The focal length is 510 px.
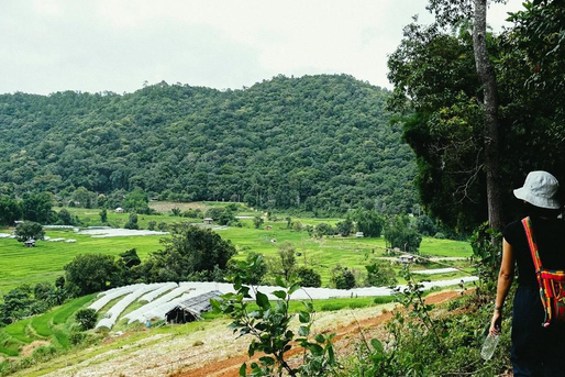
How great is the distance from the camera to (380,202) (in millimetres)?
77997

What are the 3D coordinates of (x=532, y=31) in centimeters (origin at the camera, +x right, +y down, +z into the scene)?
(226, -142, 457)

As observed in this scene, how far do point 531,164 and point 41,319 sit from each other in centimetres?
3771

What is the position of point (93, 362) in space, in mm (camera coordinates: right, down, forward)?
(-8388, 7732, 22522)

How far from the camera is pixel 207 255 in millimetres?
46618

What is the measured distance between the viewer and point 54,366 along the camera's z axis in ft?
80.8

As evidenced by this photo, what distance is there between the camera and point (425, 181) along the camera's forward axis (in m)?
15.7

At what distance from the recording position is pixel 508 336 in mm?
4795

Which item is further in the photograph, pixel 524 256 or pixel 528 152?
pixel 528 152

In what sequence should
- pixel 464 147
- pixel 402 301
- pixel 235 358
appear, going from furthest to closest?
pixel 235 358 > pixel 464 147 > pixel 402 301

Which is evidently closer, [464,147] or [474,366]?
[474,366]

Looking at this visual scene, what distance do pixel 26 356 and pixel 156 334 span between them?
926cm

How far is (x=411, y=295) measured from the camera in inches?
199

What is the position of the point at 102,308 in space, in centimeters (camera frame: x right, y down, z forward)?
(-1393, 929, 3924)

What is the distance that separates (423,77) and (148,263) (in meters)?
41.7

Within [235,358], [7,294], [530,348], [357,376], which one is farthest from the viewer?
[7,294]

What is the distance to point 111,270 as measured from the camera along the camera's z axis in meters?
49.2

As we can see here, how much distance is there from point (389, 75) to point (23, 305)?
43348mm

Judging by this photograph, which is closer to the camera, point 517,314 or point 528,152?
point 517,314

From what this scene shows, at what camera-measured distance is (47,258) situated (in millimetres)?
66178

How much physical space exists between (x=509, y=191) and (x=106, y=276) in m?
42.7

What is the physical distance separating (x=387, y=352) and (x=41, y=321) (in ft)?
128

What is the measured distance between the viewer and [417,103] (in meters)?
12.4
